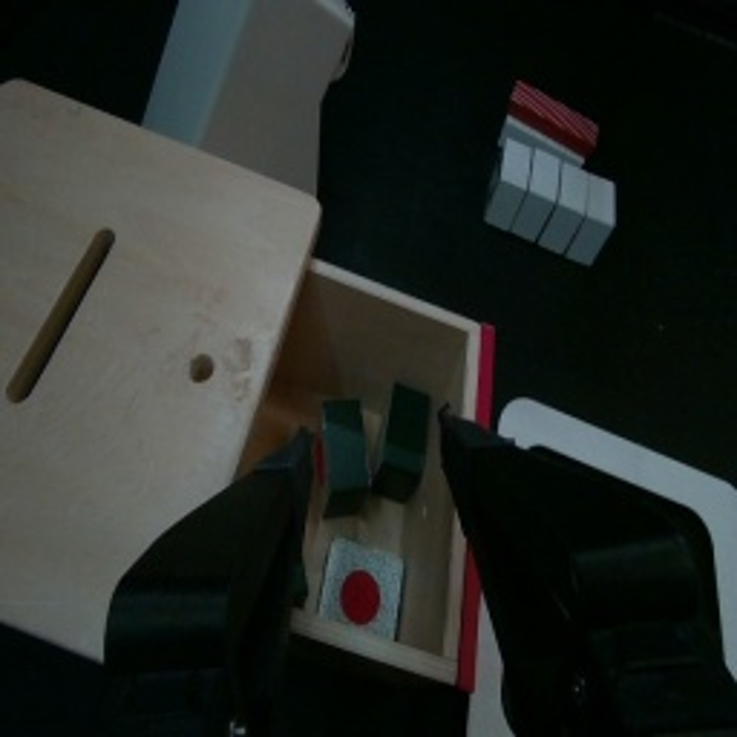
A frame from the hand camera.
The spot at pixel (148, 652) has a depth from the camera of three inches.
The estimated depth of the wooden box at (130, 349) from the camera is six inches.
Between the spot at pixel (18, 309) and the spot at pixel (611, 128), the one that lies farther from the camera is the spot at pixel (611, 128).
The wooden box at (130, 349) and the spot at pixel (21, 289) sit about two inches from each other.
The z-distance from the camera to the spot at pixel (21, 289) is six inches.
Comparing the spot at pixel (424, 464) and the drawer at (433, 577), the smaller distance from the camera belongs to the drawer at (433, 577).
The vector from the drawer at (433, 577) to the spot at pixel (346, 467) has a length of two inches.
